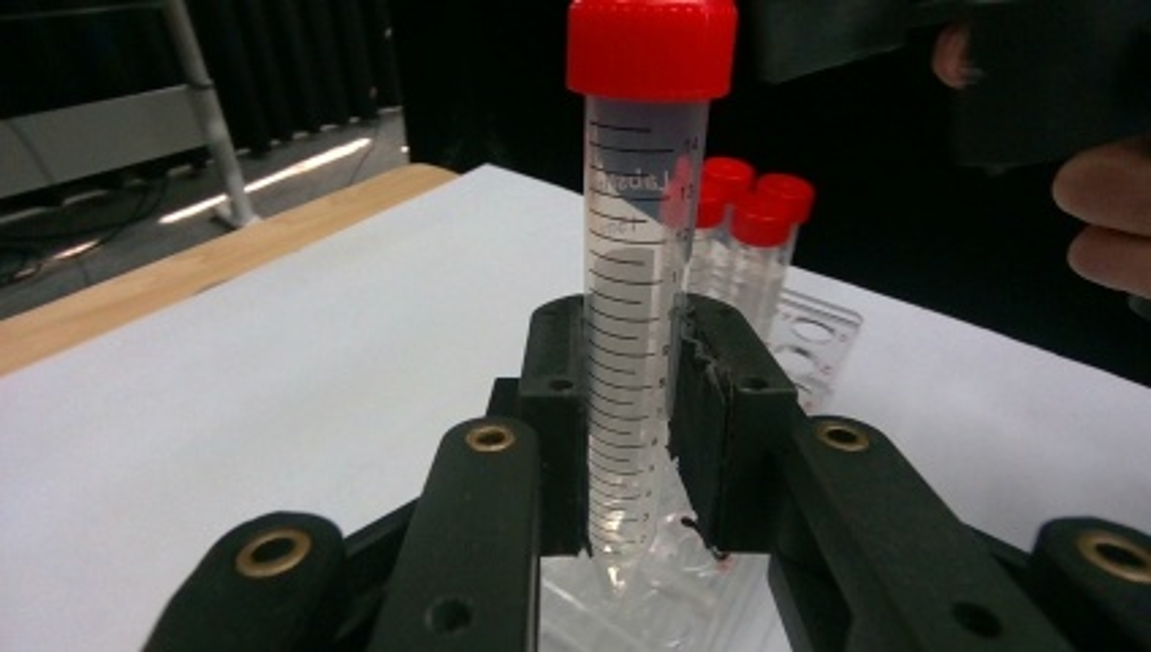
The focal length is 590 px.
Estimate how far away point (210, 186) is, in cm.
185.7
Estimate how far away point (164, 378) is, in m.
0.30
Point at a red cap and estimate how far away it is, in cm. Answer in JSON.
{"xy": [650, 47], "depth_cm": 6.1}
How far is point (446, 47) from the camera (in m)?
1.28
